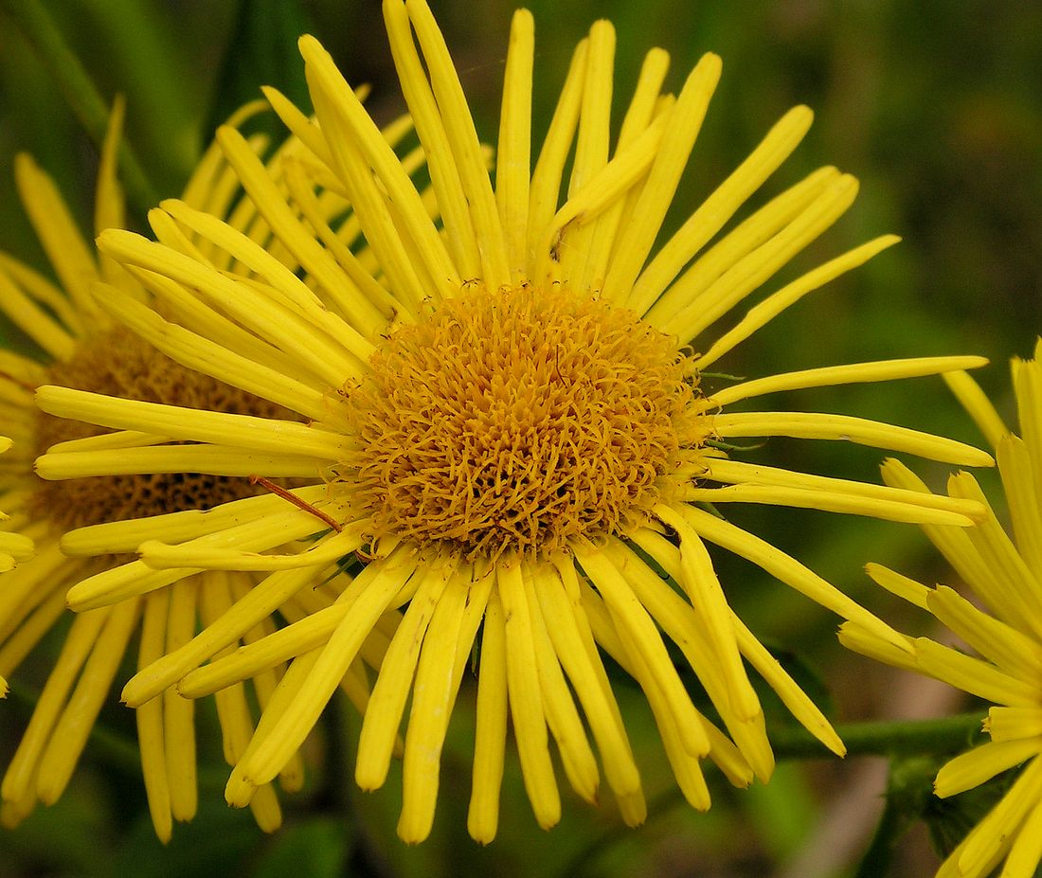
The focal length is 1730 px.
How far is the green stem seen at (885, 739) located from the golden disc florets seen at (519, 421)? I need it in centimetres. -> Approx. 1.9 cm
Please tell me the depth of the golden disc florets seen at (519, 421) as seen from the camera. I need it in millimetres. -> Approx. 66 mm
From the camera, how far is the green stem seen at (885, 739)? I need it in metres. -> Approx. 0.068 m
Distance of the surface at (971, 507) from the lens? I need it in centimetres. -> Approx. 6.1 cm
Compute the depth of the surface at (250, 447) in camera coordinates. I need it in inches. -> Approx. 2.5 in
